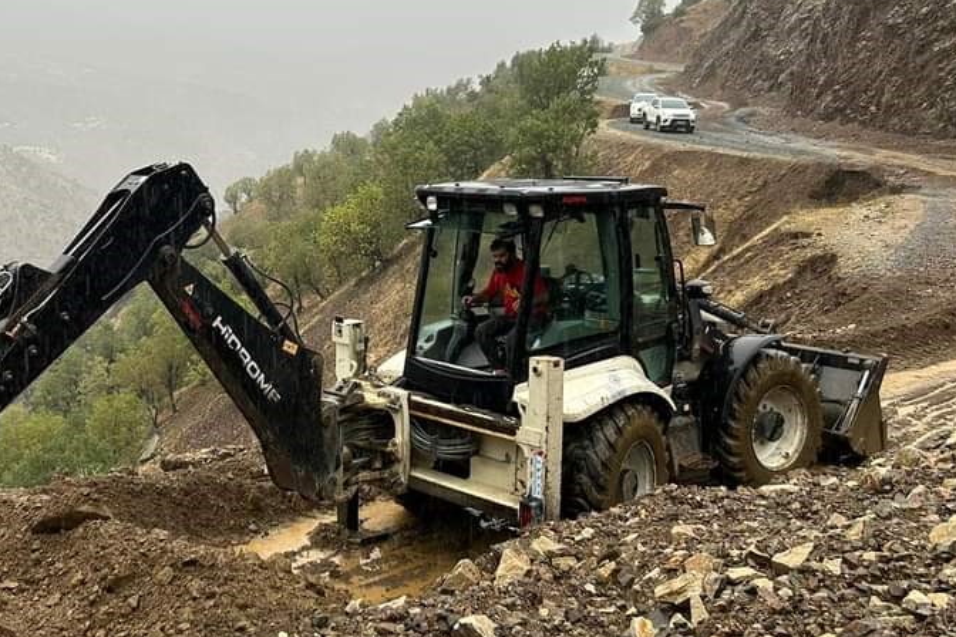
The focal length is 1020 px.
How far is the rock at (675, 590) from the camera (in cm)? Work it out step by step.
Opposite edges: (655, 600), (702, 577)
True size: about 22.4 cm
Size in the image = sqrt((702 - 655)^2 + (600 - 577)^2) = 52 px
Distance from the camera = focal length * true size / size in the image = 1020 * 22.4 / 52 = 439.4 cm
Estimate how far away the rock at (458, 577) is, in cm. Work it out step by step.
Opposite edges: (443, 577), (482, 577)
True size: about 19.5 cm
Size in the image = 482 - 443 = 39 px
Distance from the camera = focal length * true size / size in the image = 1020 * 19.5 / 39 = 510.0 cm
